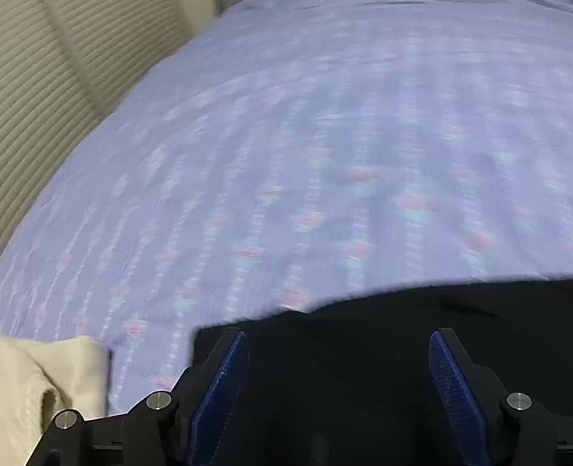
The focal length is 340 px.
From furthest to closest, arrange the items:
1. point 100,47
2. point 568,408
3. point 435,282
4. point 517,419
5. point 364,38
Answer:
point 100,47
point 364,38
point 435,282
point 568,408
point 517,419

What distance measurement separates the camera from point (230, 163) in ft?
1.370

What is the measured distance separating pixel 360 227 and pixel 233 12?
53.78 inches

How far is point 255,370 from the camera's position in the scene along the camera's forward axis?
8.81 inches

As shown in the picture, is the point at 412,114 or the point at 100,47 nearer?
the point at 412,114

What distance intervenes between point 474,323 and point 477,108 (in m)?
0.292

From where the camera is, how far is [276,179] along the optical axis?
0.368 metres

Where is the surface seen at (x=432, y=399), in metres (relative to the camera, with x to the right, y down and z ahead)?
(0.085, 0.100, 0.176)

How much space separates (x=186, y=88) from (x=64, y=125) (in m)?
0.843

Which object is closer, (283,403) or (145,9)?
(283,403)

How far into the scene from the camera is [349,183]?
330 millimetres

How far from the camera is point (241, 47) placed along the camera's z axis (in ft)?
2.549

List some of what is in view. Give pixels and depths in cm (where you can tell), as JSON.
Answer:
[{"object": "black pants", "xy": [539, 342], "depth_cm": 17.2}, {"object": "folded cream garment", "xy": [24, 403]}, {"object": "bed", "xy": [399, 118], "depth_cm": 38.0}]

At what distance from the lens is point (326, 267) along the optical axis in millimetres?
276

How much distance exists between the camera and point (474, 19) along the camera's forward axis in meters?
0.614

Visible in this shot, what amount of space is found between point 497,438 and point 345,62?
583 mm

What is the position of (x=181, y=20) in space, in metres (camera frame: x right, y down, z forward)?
(-0.699, -1.311, 1.785)

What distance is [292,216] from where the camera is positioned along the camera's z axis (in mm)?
326
